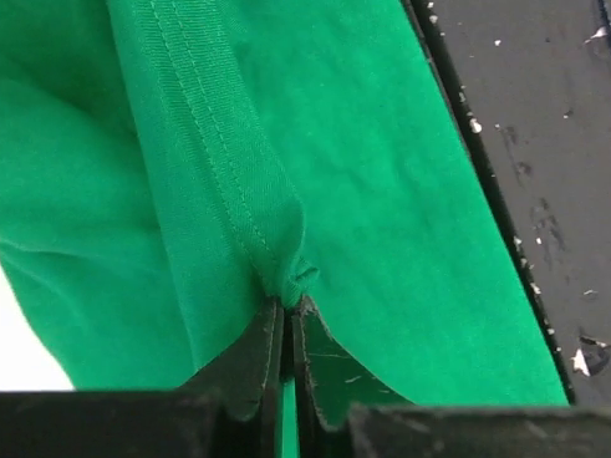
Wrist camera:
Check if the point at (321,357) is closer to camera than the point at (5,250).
yes
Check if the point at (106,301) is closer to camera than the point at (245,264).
no
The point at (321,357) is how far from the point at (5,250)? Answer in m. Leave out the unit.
0.151
